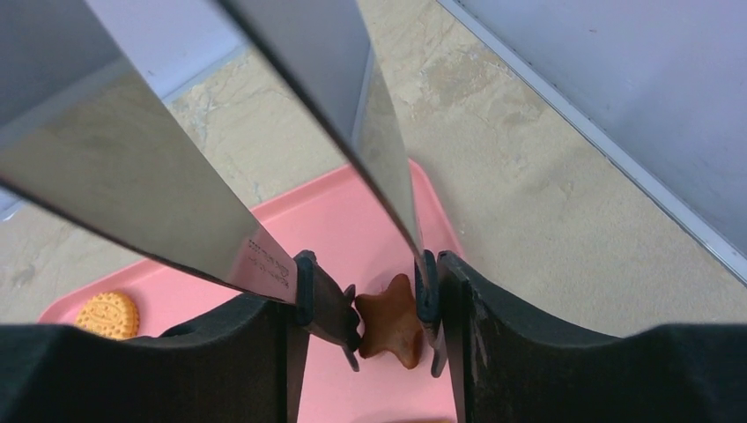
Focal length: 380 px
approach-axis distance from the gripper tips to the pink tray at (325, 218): 7.7 centimetres.
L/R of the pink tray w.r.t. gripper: Left.
